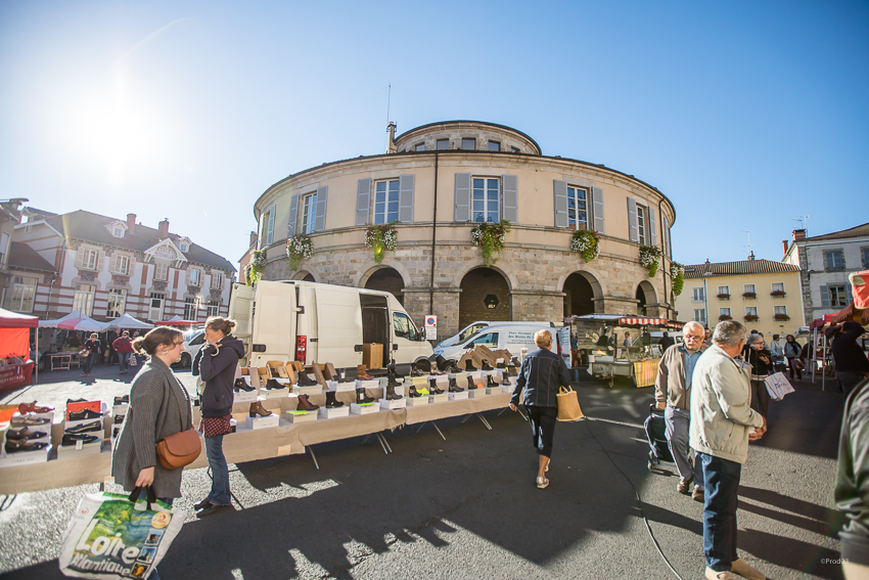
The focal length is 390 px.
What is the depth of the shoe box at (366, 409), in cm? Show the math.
Edges: (349, 409), (380, 407)
True span across the view: about 37.1 cm
Span in the image = sqrt((380 - 349)^2 + (409 - 407)^2) = 31 px
Distance from the camera = focal length * true span / span in the image = 390 * 37.1 / 31 = 466.7 cm
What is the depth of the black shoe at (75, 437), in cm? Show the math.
Edges: (62, 440), (101, 439)
True span across the view: about 31.0 cm
Span in the image = sqrt((101 - 62)^2 + (440 - 439)^2) = 39 px
Distance from the camera = focal length * true span / span in the image = 390 * 31.0 / 39 = 310.0 cm
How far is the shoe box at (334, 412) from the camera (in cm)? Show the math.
Edges: (318, 412), (349, 411)
True span across the view: about 35.6 cm
Span in the image = sqrt((349 - 318)^2 + (412 - 411)^2) = 31 px
Distance from the camera = focal length * true span / span in the image = 390 * 35.6 / 31 = 447.9 cm
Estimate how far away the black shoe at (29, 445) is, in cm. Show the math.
Edges: (5, 445), (47, 445)
True span across the view: about 31.9 cm
Span in the image = 47 - 5 = 42 px
Distance from the camera = focal length * true span / span in the image = 390 * 31.9 / 42 = 296.2 cm
